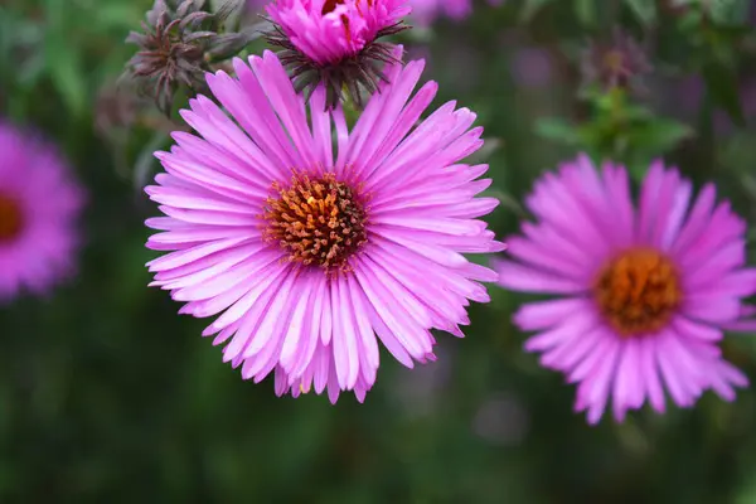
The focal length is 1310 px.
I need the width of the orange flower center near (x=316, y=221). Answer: approx. 12 millimetres
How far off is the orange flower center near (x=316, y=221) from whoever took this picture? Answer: approx. 175 millimetres
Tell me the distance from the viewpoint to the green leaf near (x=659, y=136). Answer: approx. 186 millimetres
